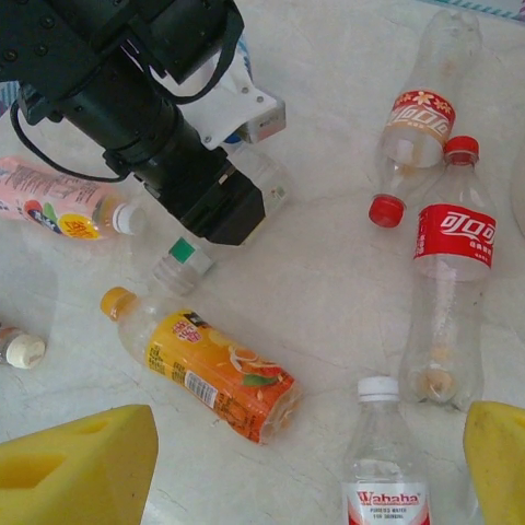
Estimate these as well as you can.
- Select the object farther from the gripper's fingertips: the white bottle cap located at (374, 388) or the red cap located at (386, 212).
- The red cap
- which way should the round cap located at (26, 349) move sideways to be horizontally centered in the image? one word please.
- Right
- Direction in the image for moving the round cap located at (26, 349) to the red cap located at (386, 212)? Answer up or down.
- Up
